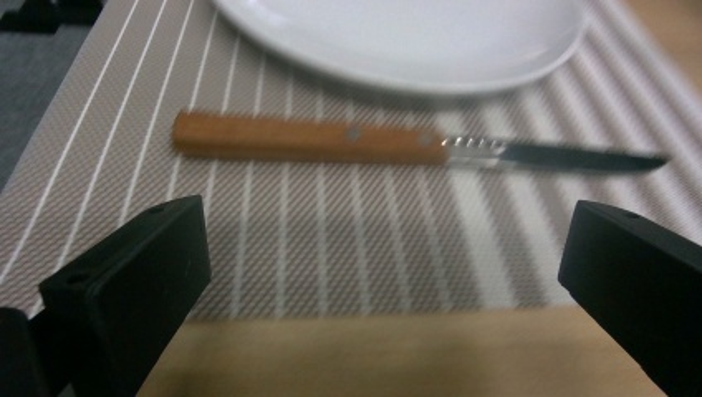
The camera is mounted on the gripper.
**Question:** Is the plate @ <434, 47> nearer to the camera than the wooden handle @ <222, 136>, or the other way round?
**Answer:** wooden handle

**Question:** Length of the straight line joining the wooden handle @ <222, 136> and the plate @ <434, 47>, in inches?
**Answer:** 4.7

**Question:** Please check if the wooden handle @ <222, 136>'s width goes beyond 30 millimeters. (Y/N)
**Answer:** N

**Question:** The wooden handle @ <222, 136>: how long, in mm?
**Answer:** 96

